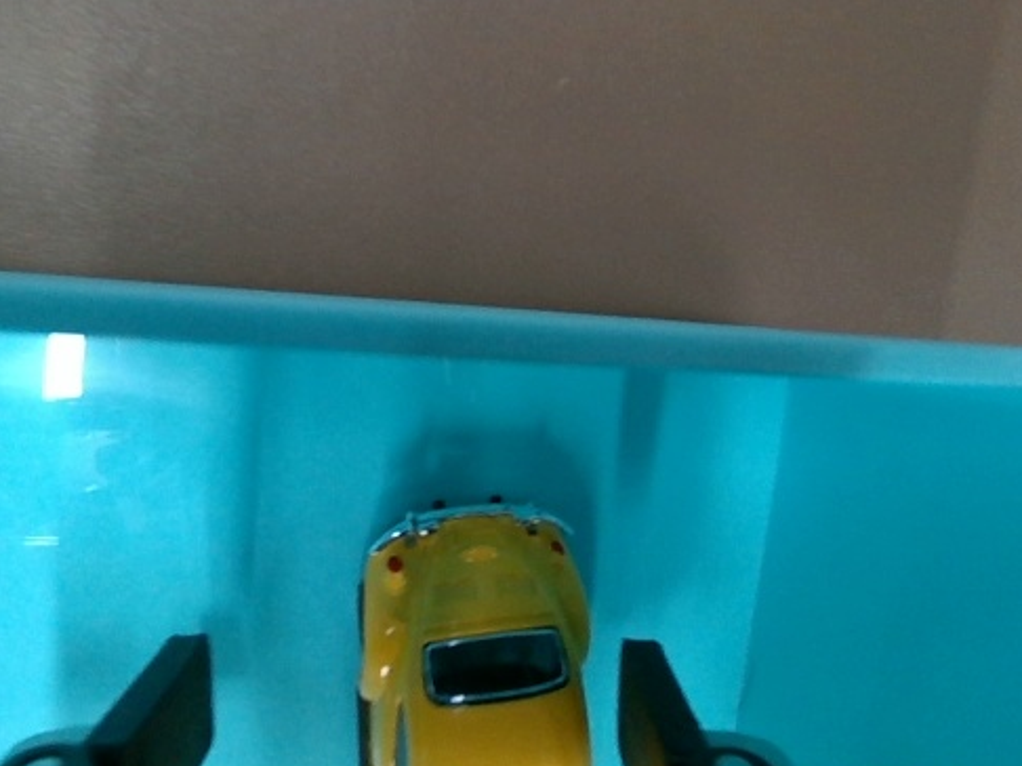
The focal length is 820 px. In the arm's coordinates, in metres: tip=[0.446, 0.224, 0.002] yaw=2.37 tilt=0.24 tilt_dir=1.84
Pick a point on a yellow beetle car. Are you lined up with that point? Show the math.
Yellow beetle car: at (480, 687)
Where the gripper would land: (418, 668)
Offset right in the image ≈ 0.007 m
Offset up in the image ≈ 0.011 m (as if seen from straight overhead; perspective puts the point's pixel below the landing spot)
Image right, in the arm's axes = (cos(yaw), sin(yaw)) = (cos(2.37), sin(2.37)) = (-0.717, 0.697)
Image up, in the arm's axes = (-sin(yaw), cos(yaw)) = (-0.697, -0.717)
Move = offset right * image right + offset up * image up = 0.007 * (-0.717, 0.697) + 0.011 * (-0.697, -0.717) = (-0.013, -0.003) m
Goal = tip + move = (0.446, 0.224) + (-0.013, -0.003) = (0.433, 0.221) m
Distance to move = sqrt((-0.013)^2 + (-0.003)^2) = 0.013 m
Lined up (within 0.02 m)? 0.013 < 0.02, so yes
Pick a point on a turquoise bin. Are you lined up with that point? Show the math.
Turquoise bin: at (43, 499)
Where the gripper would land: (418, 668)
Offset right in the image ≈ -0.070 m
Offset up in the image ≈ 0.038 m
Image right, in the arm's axes = (cos(yaw), sin(yaw)) = (cos(2.37), sin(2.37)) = (-0.717, 0.697)
Image up, in the arm's axes = (-sin(yaw), cos(yaw)) = (-0.697, -0.717)
Move = offset right * image right + offset up * image up = -0.070 * (-0.717, 0.697) + 0.038 * (-0.697, -0.717) = (0.024, -0.076) m
Goal = tip + move = (0.446, 0.224) + (0.024, -0.076) = (0.470, 0.148) m
Distance to move = sqrt(0.024^2 + (-0.076)^2) = 0.080 m
Lined up (within 0.02 m)? 0.080 >= 0.02, so no
